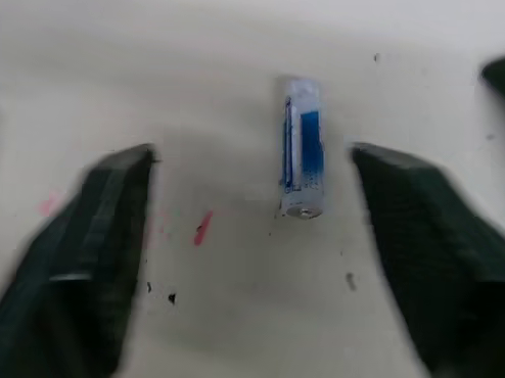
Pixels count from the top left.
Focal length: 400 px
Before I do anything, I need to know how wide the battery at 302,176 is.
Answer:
1.3 cm
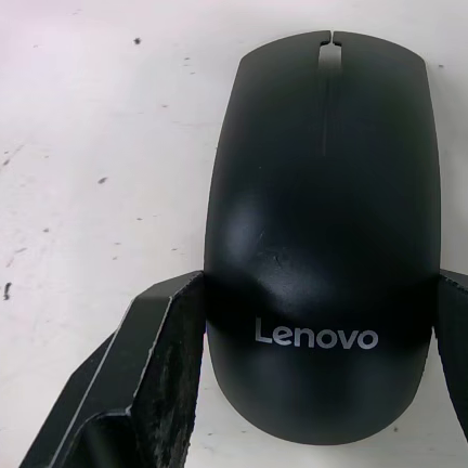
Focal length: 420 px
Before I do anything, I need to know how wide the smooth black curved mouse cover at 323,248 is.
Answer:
5.5 cm
